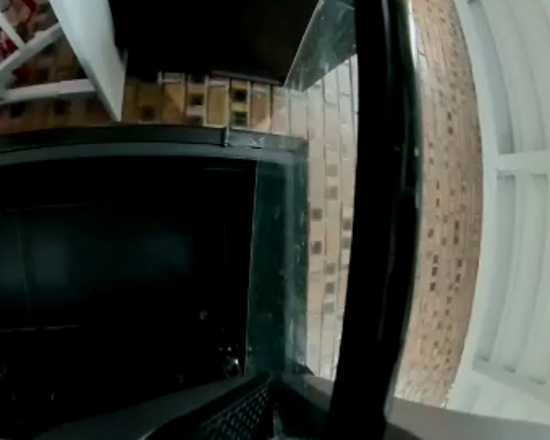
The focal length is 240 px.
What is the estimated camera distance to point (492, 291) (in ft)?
4.285

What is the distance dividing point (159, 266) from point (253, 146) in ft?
1.225

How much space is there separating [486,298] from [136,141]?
1876 millimetres

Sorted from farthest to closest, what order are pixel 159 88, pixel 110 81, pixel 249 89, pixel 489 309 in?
pixel 489 309, pixel 249 89, pixel 159 88, pixel 110 81

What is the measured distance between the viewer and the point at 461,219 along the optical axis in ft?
3.442

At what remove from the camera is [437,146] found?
96.3cm

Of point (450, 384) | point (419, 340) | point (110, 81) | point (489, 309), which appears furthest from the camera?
point (489, 309)

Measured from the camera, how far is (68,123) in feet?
1.564

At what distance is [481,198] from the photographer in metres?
1.137

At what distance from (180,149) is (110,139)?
0.239 ft

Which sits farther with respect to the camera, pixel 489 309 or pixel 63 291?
pixel 489 309

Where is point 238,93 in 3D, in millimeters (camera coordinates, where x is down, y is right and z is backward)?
(-345, -96, -636)

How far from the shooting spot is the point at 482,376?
1176 millimetres

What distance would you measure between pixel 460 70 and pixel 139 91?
5.022 feet

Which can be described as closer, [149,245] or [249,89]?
[149,245]

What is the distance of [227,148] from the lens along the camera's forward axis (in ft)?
0.889

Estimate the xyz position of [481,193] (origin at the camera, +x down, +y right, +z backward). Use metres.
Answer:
(-0.187, 1.137, -1.134)

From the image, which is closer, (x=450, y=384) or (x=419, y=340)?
(x=419, y=340)

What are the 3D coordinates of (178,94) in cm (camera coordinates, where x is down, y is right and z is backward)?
(-32.4, -24.0, -57.9)

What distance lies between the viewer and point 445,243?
994mm

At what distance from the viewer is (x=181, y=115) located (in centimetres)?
58.3

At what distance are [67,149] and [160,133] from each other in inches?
3.90

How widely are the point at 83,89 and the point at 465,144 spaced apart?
4.893 feet
